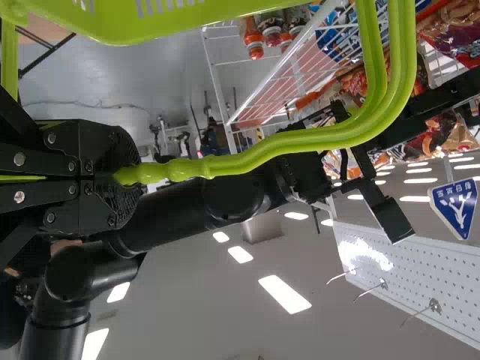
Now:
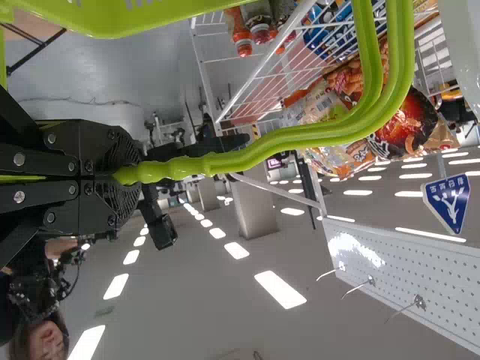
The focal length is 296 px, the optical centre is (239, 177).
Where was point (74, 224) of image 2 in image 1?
on the gripper
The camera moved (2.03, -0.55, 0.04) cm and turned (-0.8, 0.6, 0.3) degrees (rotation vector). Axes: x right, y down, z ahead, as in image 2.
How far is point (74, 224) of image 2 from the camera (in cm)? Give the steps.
Match in image 1: it moves with the camera, so can't triangulate
Depth by eye ≈ 13.9 cm
